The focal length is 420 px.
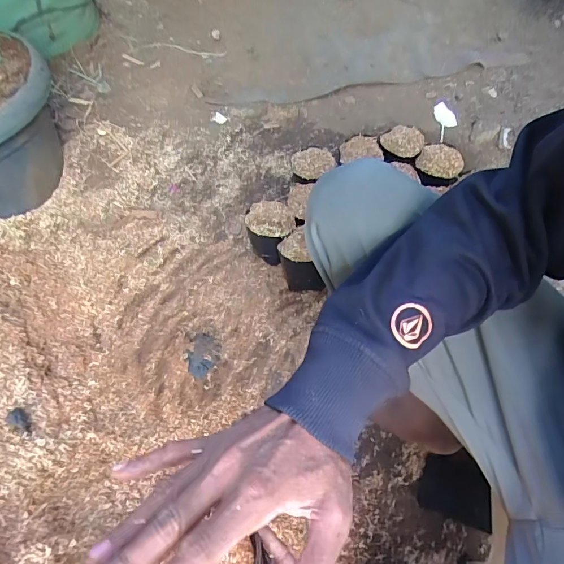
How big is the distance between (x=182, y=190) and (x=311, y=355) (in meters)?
0.802

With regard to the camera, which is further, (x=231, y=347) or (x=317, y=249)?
(x=231, y=347)

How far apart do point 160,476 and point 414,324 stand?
559mm

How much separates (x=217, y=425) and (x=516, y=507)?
484 mm

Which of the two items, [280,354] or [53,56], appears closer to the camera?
[280,354]

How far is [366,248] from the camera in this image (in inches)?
15.41

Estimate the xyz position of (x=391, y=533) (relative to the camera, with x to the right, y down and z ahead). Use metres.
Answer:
(0.169, 0.386, 0.649)

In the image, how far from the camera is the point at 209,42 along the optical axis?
1.350 metres

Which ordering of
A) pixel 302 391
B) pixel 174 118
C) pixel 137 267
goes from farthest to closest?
pixel 174 118 → pixel 137 267 → pixel 302 391

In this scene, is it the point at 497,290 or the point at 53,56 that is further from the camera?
the point at 53,56

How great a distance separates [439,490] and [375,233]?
0.486 meters

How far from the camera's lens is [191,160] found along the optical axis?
1.084 metres

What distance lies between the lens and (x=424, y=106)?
1.002 m

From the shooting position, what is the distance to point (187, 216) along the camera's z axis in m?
0.989

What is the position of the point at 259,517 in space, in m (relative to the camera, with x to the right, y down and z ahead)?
(-0.013, 0.133, 0.239)

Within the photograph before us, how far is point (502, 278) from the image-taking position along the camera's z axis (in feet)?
1.055

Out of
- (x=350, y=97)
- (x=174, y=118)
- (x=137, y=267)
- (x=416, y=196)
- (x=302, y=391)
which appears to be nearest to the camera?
(x=302, y=391)

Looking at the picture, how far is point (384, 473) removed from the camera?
2.257ft

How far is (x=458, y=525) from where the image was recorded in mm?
640

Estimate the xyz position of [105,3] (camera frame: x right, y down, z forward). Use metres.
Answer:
(-0.576, -0.909, 1.378)

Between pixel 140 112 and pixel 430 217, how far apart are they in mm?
1009

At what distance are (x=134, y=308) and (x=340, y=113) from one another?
67.5 centimetres

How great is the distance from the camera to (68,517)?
0.597 metres
